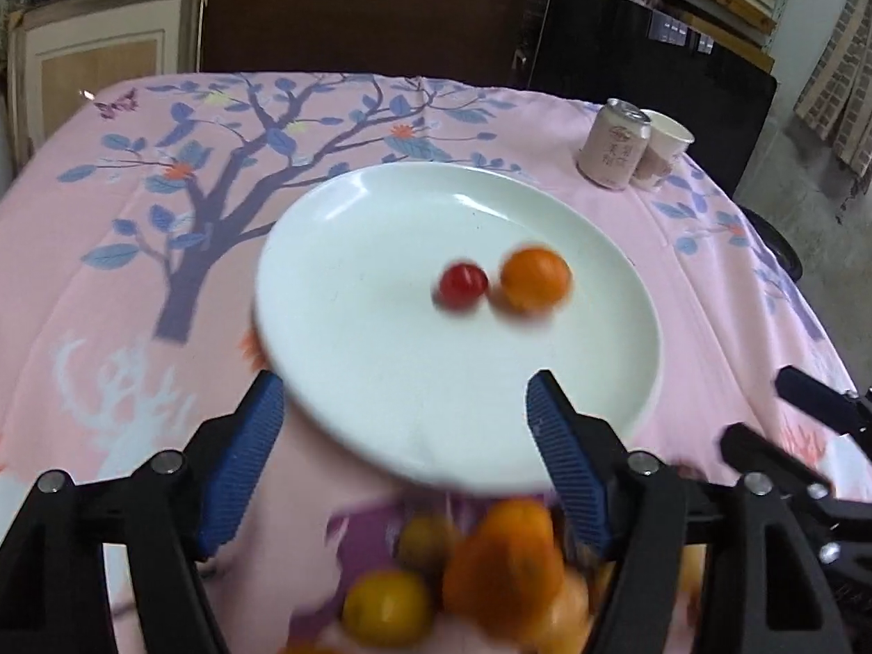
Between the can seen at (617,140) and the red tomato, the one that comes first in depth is the red tomato.
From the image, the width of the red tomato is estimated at 32 mm.
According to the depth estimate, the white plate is 227 mm from the camera.
